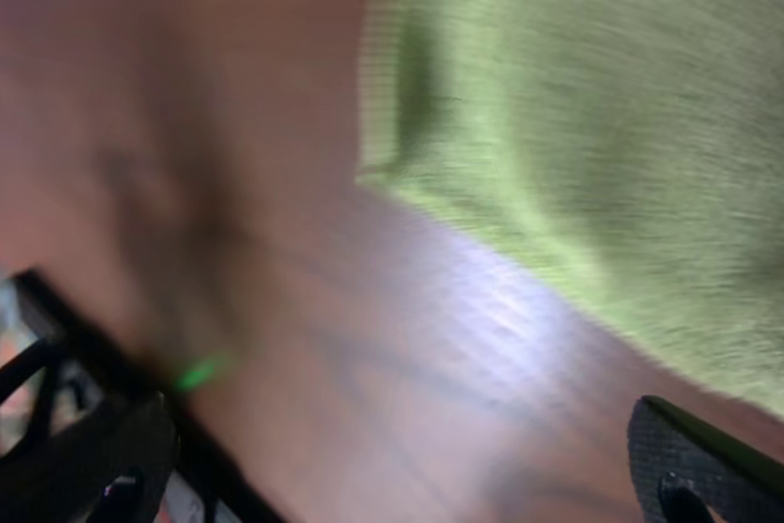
Distance from the fingertips to the cloth near <632, 160>: 9.1 cm.
